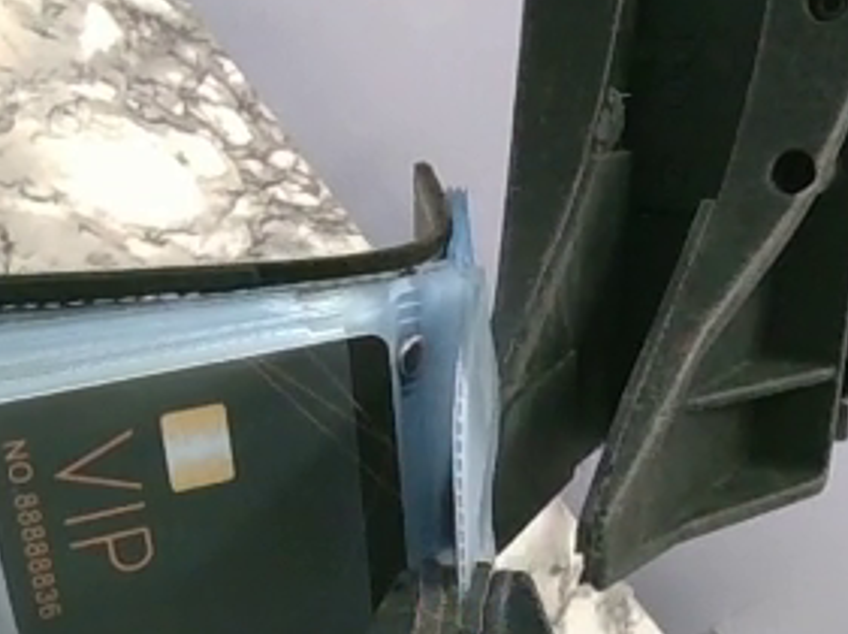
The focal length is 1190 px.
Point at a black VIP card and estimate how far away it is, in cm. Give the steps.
Position in the image: (200, 523)
Edges: (14, 608), (403, 537)
Apparent size = √((403 − 14)² + (608 − 537)²) = 395 px
True size ≈ 5.3 cm
Depth = focal length × true size ÷ apparent size = 1190 × 5.3 ÷ 395 = 16.0 cm
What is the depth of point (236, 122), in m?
0.550
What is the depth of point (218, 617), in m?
0.167
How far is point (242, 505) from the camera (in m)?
0.164
